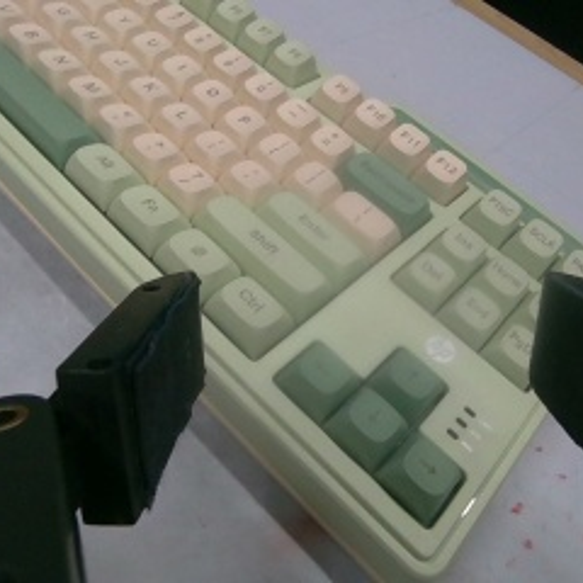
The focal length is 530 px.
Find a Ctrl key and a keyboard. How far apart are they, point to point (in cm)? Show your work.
Ctrl key: pixel (244, 309), depth ≈ 15.3 cm
Keyboard: pixel (197, 154), depth ≈ 18.9 cm
Offset in the image plane ≈ 5.9 cm
Depth offset = 18.9 - 15.3 = 3.6 cm
Total distance = √(offset in the image plane² + depth offset²) = √(5.9² + 3.6²) = 6.9 cm
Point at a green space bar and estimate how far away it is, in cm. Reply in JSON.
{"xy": [3, 78], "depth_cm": 18.5}
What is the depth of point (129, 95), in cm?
19.9
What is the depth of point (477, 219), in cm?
20.3
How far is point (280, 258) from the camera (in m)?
0.167
